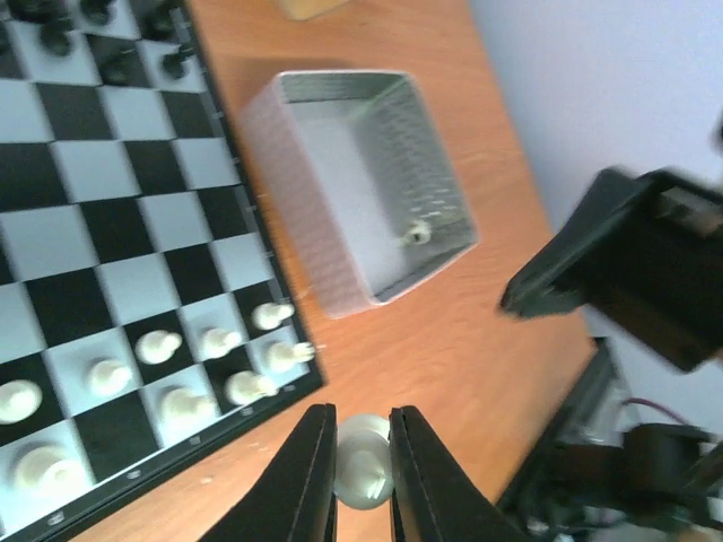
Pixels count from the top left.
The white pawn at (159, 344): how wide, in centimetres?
1.9 centimetres

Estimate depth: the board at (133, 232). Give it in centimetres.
23.0 centimetres

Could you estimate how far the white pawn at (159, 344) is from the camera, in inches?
8.6 inches

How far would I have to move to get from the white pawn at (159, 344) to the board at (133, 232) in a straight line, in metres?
0.061 metres

